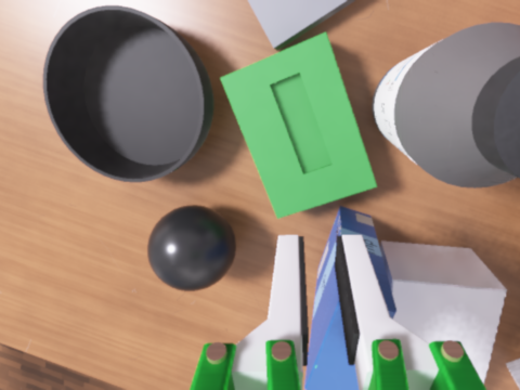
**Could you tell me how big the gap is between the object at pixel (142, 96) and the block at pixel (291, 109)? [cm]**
Around 1.2 cm

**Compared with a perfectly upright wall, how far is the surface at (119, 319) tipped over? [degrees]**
Around 90 degrees

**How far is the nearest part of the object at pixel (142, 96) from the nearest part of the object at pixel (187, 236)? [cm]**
Around 2.2 cm

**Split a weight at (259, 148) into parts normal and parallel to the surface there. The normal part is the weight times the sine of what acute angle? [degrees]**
Around 90 degrees

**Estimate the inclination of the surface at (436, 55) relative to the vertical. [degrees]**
Around 23 degrees

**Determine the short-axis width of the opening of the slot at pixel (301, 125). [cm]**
Around 1.8 cm

